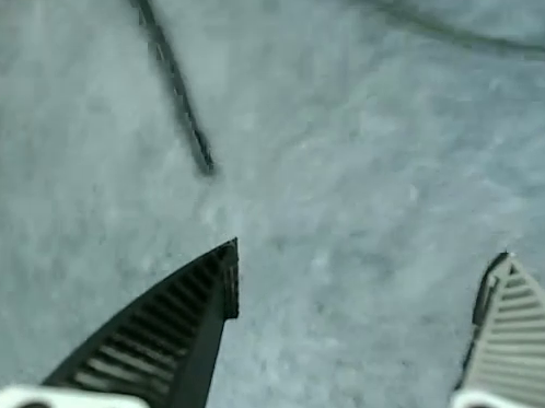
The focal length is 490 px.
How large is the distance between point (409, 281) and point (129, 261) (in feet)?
0.294

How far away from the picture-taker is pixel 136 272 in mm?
165

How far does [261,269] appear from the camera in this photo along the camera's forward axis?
0.157 metres

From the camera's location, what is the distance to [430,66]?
13.0cm

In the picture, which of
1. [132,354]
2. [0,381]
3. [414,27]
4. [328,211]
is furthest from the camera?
[0,381]

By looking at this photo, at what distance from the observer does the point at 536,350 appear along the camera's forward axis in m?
0.089

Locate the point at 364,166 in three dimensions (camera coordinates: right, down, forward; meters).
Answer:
(0.027, -0.011, 0.142)

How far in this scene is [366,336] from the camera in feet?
0.526

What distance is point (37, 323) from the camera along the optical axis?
17.7 centimetres

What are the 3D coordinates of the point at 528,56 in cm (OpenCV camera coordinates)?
(6.5, -3.8, 12.6)

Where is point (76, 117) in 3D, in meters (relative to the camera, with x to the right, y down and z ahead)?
(-0.060, -0.027, 0.150)

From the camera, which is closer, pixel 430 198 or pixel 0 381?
pixel 430 198

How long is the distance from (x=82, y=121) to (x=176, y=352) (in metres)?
0.088

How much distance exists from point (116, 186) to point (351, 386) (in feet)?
0.331

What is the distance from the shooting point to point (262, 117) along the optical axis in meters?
0.142

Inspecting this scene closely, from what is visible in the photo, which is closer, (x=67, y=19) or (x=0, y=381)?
(x=67, y=19)

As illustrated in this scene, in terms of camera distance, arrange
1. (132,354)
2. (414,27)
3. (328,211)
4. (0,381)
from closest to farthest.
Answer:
(132,354) < (414,27) < (328,211) < (0,381)

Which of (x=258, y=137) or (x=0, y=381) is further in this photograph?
(x=0, y=381)

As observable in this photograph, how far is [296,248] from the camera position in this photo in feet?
0.503

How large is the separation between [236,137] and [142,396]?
0.082 m

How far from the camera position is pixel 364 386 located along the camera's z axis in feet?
0.547

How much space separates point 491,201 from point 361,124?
0.042m

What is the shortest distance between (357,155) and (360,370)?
0.236ft
